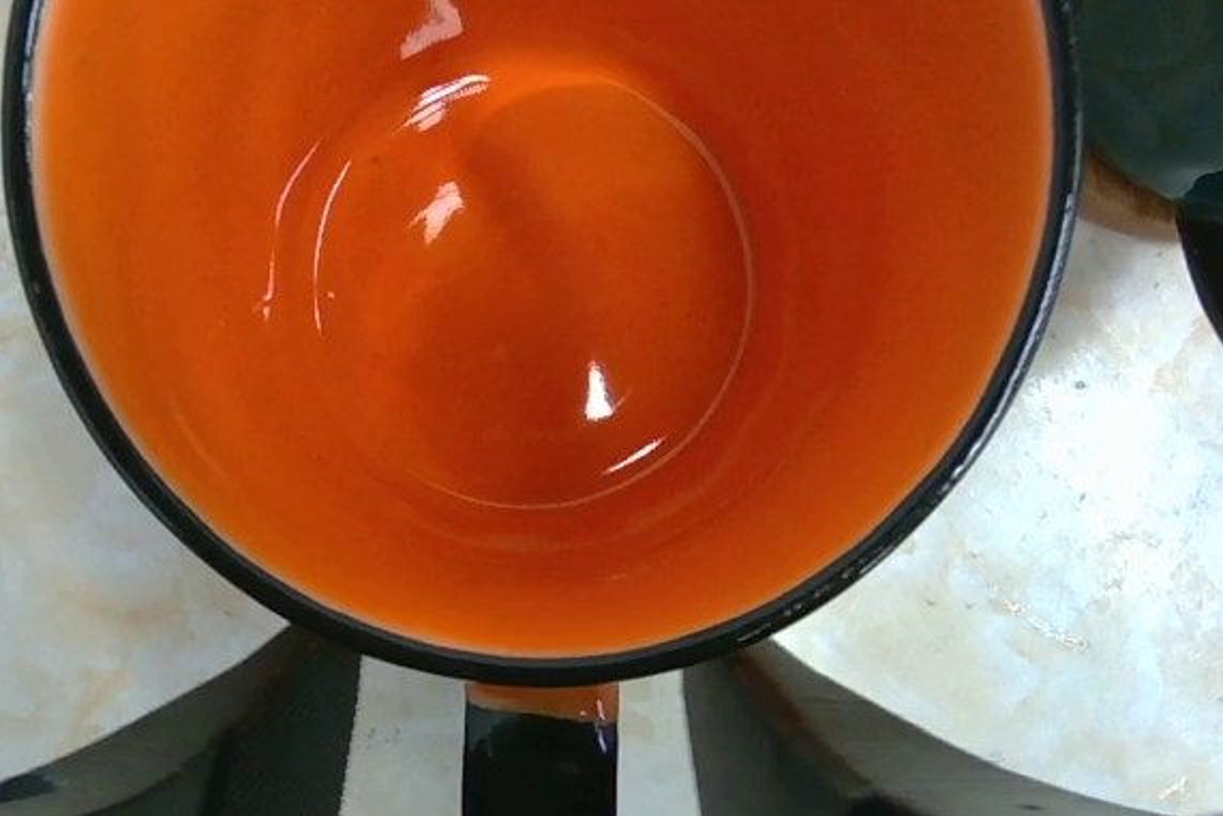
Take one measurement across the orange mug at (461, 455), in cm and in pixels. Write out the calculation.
Physical span ≈ 7.5 cm
Edges: (108, 455), (975, 455)
Span in the image = 975 − 108 = 867 px
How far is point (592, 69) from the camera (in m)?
0.145
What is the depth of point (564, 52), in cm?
14.3
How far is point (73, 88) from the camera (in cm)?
8.4
